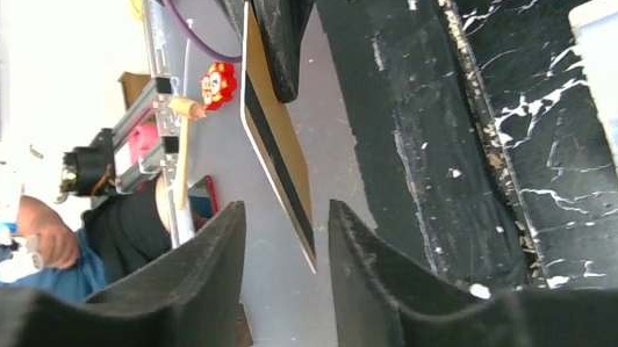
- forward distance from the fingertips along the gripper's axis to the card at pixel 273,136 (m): 0.014
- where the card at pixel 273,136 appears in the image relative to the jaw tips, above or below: above
